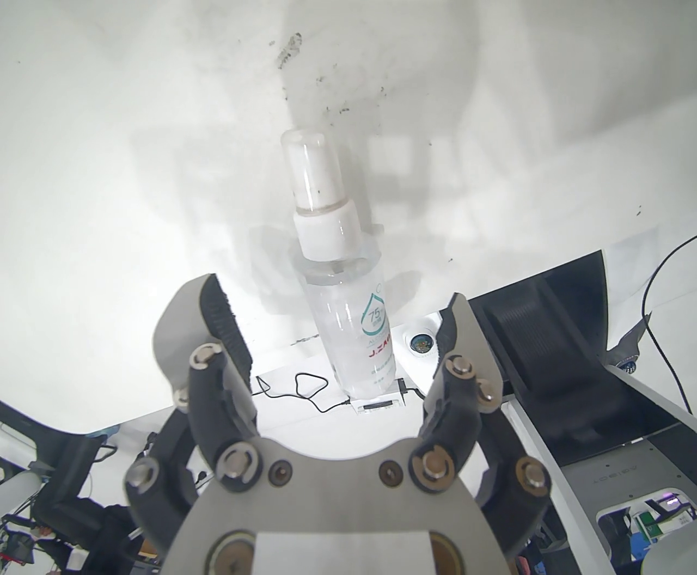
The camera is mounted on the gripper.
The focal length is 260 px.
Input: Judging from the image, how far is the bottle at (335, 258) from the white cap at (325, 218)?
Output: About 0.016m
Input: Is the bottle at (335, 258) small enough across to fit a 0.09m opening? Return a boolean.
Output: True
